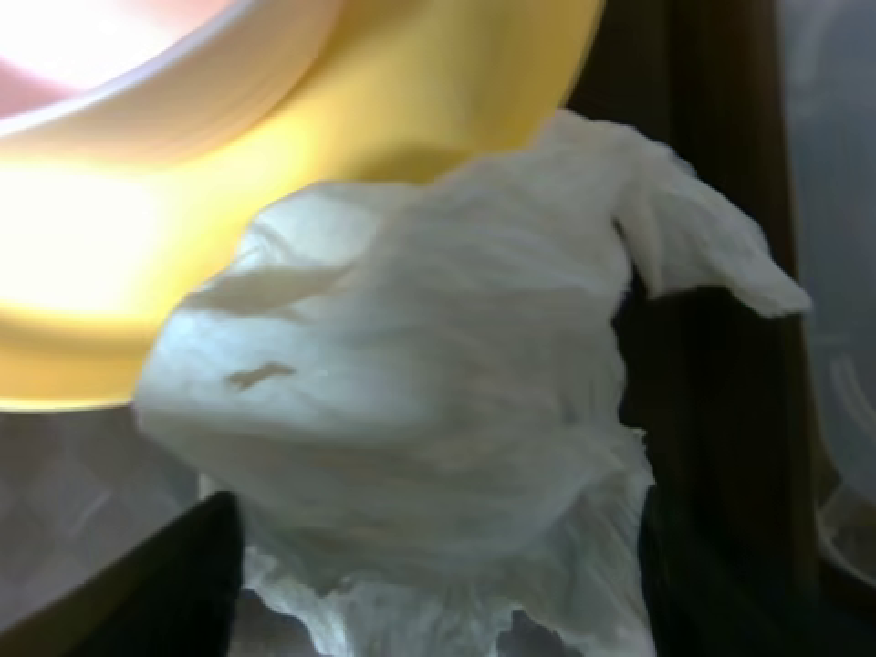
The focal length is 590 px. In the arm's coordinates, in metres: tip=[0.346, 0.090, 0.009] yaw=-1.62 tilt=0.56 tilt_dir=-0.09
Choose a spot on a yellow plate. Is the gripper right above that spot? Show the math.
Yellow plate: pixel (15, 298)
Going straight down, the gripper lands at: (427, 543)
Gap right in the picture ≈ -0.077 m
Gap up in the picture ≈ 0.042 m
Picture right, in the arm's axes = (cos(yaw), sin(yaw)) = (cos(-1.62), sin(-1.62)) = (-0.049, -0.999)
Picture up, in the arm's axes = (-sin(yaw), cos(yaw)) = (0.999, -0.049)
Move = gap right · picture right + gap up · picture up = -0.077 · (-0.049, -0.999) + 0.042 · (0.999, -0.049) = (0.046, 0.075) m
Goal = tip + move = (0.346, 0.090) + (0.046, 0.075) = (0.392, 0.165) m
Length of the move = √(0.046² + 0.075²) = 0.088 m
Lined up (within 0.02 m)? 0.088 ≥ 0.02, so no
